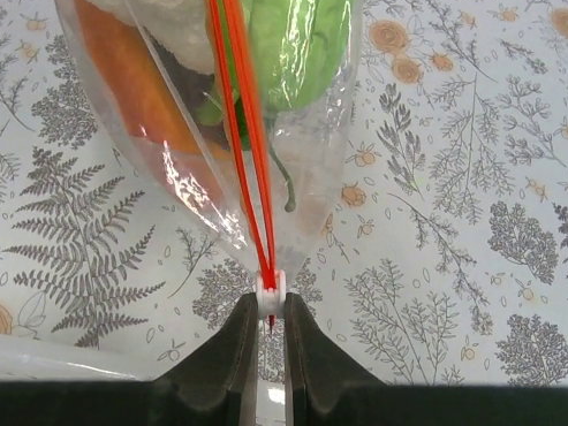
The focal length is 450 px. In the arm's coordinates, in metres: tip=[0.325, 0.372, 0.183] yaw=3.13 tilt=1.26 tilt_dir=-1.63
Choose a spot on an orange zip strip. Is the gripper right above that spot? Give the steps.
Orange zip strip: at (239, 52)
Where the gripper would land: (272, 304)
Offset right in the picture ≈ -0.017 m
Offset up in the picture ≈ 0.047 m
Picture right, in the arm's axes = (cos(yaw), sin(yaw)) = (cos(3.13), sin(3.13)) = (-1.000, 0.012)
Picture up, in the arm's axes = (-sin(yaw), cos(yaw)) = (-0.012, -1.000)
Move = offset right × picture right + offset up × picture up = -0.017 × (-1.000, 0.012) + 0.047 × (-0.012, -1.000) = (0.016, -0.047) m
New position = tip + move = (0.325, 0.372) + (0.016, -0.047) = (0.341, 0.325) m
Distance to move = √(0.016² + (-0.047)²) = 0.050 m
Lined up (within 0.02 m)? 0.050 ≥ 0.02, so no
